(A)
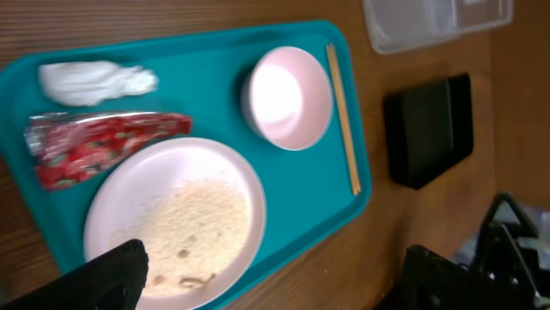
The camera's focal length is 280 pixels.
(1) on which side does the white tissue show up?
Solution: left
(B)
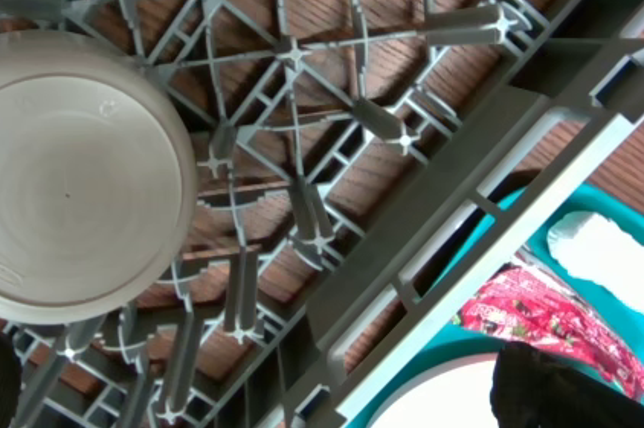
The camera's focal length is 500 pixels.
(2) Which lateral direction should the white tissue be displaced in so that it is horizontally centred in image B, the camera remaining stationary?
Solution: left
